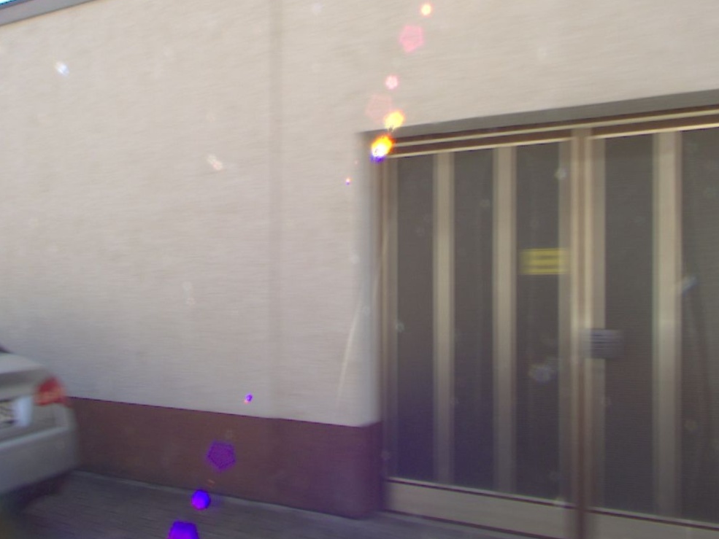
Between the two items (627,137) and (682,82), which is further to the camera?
(627,137)

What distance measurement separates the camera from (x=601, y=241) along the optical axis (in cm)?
434

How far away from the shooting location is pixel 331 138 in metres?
4.85

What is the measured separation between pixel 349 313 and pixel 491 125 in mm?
1451

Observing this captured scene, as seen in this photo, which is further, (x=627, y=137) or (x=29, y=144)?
(x=29, y=144)

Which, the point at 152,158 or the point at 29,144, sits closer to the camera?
the point at 152,158

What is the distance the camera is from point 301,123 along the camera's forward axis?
4923mm

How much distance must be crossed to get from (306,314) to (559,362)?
164 centimetres

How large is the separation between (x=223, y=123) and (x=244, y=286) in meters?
1.16

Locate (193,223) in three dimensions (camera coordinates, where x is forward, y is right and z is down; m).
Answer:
(5.29, -1.26, -0.33)

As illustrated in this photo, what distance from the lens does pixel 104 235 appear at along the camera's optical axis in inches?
224

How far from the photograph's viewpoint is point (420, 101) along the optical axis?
4.56 metres

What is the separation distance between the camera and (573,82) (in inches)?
166

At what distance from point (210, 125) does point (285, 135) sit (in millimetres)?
628

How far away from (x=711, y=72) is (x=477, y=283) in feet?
5.44

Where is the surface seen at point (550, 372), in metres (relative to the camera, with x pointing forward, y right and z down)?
(4.43, 1.13, 0.60)

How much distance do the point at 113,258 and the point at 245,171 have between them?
1.41 m

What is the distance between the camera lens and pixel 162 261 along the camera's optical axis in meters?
5.41

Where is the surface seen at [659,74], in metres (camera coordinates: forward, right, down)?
(4.01, 1.59, -1.00)

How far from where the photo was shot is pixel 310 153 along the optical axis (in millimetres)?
4894

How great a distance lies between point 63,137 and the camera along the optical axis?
5891 millimetres

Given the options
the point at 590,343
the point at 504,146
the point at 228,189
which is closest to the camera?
the point at 590,343

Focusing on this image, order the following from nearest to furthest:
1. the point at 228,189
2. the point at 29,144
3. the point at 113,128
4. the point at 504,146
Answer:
the point at 504,146 → the point at 228,189 → the point at 113,128 → the point at 29,144
